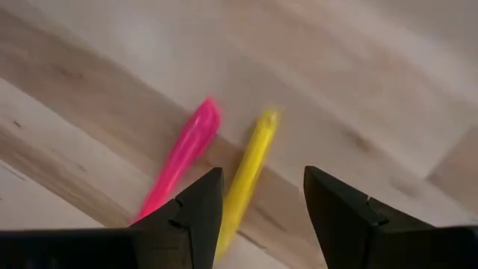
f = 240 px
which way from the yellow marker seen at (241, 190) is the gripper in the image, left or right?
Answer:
Right.
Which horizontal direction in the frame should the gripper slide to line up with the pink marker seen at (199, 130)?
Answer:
Left.
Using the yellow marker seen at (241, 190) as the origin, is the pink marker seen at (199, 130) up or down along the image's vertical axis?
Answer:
Up.
